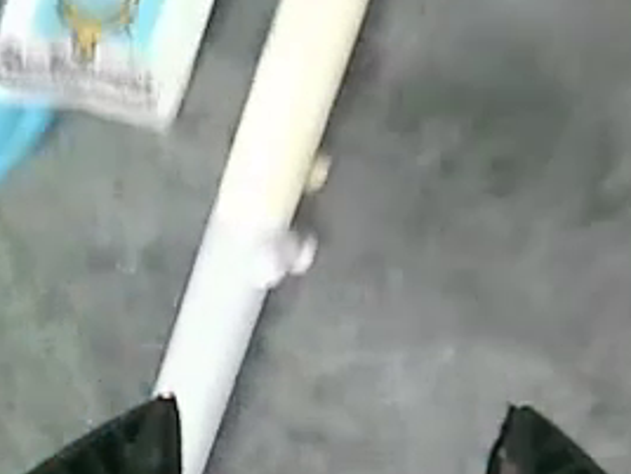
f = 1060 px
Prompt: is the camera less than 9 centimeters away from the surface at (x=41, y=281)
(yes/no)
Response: No

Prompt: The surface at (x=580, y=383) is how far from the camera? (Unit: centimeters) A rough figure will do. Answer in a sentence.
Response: The surface at (x=580, y=383) has a depth from the camera of 18 centimeters.

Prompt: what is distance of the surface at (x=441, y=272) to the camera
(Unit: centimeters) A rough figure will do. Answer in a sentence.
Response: In camera coordinates, the surface at (x=441, y=272) has a depth of 17 centimeters.

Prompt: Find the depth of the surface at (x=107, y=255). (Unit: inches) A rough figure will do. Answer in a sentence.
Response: The surface at (x=107, y=255) has a depth from the camera of 7 inches.

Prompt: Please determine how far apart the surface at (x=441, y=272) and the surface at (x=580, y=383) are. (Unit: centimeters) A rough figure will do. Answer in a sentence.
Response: From the surface at (x=441, y=272) to the surface at (x=580, y=383) it is 3 centimeters.

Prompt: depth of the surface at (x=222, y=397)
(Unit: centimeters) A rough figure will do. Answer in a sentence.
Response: The estimated depth of the surface at (x=222, y=397) from the camera is 17 centimeters.

